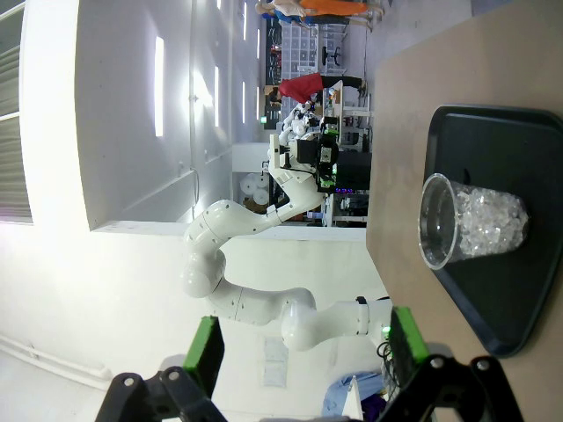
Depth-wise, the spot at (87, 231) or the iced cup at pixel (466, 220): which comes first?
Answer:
The iced cup at pixel (466, 220).
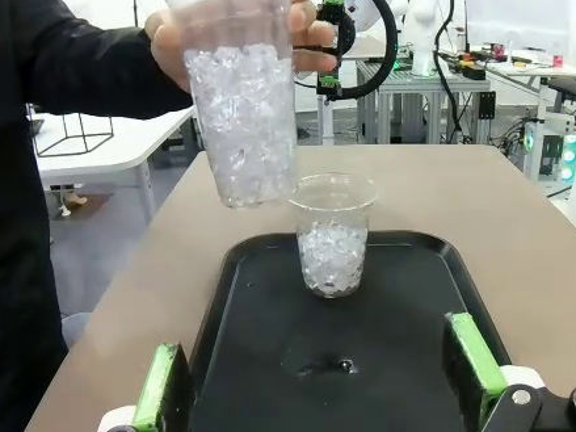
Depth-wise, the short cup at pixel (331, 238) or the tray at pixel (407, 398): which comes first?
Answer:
The tray.
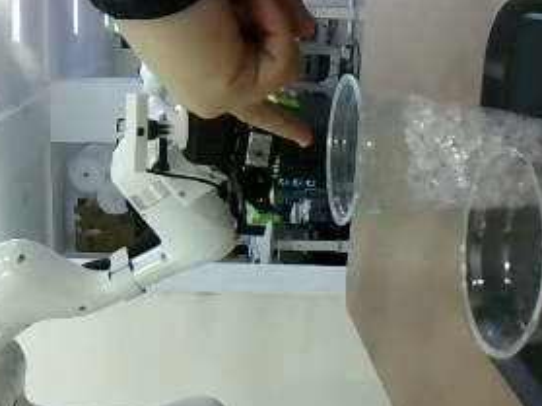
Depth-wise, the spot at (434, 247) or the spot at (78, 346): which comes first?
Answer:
The spot at (434, 247).
